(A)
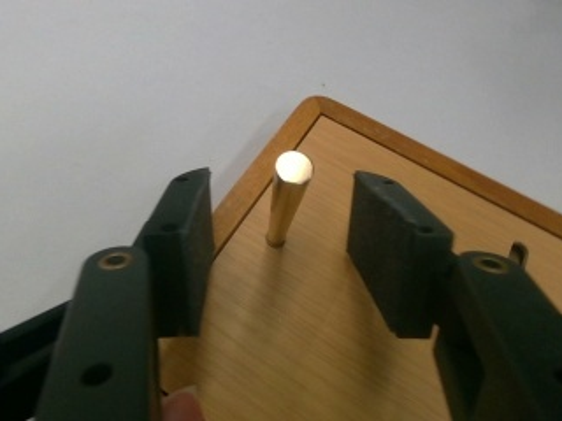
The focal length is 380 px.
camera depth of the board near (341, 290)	102 mm
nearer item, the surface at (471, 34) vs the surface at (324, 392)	The surface at (324, 392)
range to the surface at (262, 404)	84 mm
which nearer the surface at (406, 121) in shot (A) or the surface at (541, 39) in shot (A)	The surface at (406, 121) in shot (A)
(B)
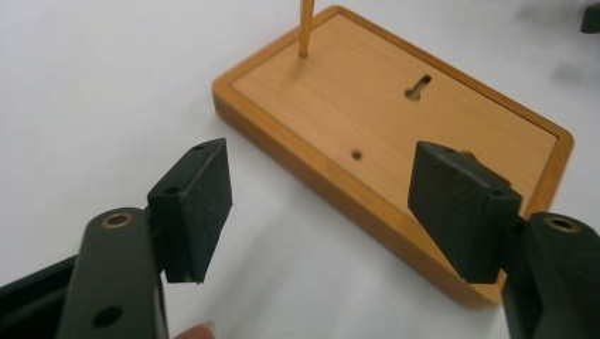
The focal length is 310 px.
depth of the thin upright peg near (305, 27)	176 mm
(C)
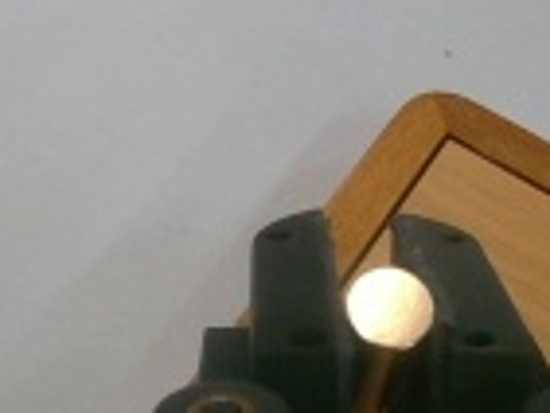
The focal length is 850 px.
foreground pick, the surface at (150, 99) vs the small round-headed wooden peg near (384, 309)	The small round-headed wooden peg near (384, 309)
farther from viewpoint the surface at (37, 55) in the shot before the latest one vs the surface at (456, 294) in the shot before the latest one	The surface at (37, 55) in the shot before the latest one
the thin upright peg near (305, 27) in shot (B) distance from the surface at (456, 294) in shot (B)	158 mm
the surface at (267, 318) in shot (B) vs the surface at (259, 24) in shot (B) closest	The surface at (267, 318) in shot (B)
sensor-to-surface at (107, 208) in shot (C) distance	146 mm
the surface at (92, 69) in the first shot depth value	165 mm
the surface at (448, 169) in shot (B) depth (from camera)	87 mm
